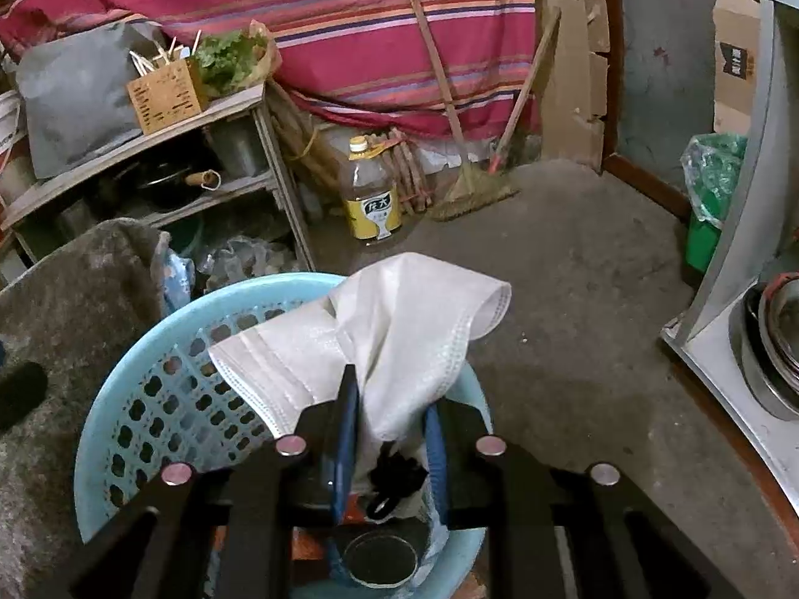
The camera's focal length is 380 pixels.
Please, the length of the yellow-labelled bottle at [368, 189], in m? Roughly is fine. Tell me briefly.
Probably 0.31 m.
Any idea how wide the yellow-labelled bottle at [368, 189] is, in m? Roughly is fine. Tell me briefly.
Roughly 0.15 m.
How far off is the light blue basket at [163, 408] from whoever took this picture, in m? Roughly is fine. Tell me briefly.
Approximately 0.24 m.
